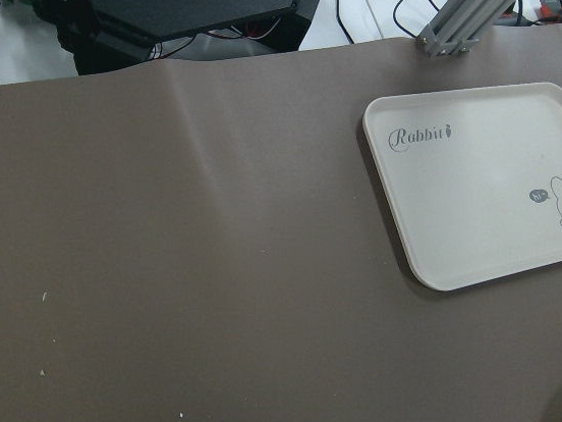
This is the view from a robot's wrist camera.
Under 60 cm from the camera, the spot at pixel x=43, y=113? Answer yes or no.
Yes.

Under 80 cm from the camera, the spot at pixel x=13, y=345? Answer yes or no.
Yes.

Under 75 cm from the camera, the spot at pixel x=231, y=263? Answer yes or no.
Yes.

Under 90 cm from the camera, the spot at pixel x=512, y=127? Answer yes or no.
Yes.

Under 30 cm from the camera, the spot at pixel x=54, y=246? Answer yes or no.
No.

Under 26 cm from the camera, the spot at pixel x=138, y=235? Answer yes or no.
No.

